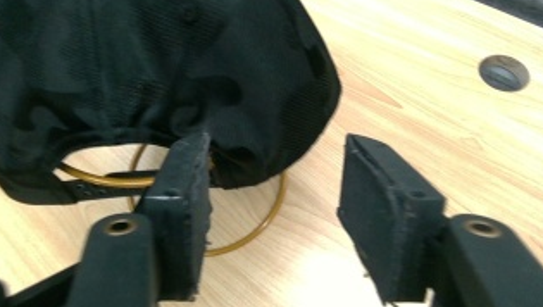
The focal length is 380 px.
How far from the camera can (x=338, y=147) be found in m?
0.383

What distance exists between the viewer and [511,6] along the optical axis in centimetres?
125.7

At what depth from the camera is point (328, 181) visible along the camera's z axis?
367mm

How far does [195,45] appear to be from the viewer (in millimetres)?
146

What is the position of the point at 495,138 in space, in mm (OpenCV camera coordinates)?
(219, -15, 383)

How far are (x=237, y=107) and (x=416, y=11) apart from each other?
38.9 centimetres

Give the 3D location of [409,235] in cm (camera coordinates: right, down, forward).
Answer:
(2.6, 1.6, 7.5)

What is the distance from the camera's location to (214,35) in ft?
0.481

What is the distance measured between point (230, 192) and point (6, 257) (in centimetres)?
22.3

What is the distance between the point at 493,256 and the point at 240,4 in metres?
0.126

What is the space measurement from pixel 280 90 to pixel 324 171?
0.213 meters

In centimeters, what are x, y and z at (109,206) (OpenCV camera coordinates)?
(-16.1, 5.2, 36.3)

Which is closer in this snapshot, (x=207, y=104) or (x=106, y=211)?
(x=207, y=104)

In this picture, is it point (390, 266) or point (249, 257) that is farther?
point (249, 257)

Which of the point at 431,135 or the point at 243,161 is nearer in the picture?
the point at 243,161

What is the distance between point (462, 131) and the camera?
15.25 inches

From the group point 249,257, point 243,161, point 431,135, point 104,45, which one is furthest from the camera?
point 431,135

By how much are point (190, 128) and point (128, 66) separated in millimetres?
35

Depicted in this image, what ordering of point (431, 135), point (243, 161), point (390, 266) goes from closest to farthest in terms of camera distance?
1. point (390, 266)
2. point (243, 161)
3. point (431, 135)

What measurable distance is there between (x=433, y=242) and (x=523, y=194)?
1.131 feet

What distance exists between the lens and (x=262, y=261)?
335 millimetres

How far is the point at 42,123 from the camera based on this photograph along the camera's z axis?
0.149 meters

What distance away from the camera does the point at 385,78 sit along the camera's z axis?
0.420m
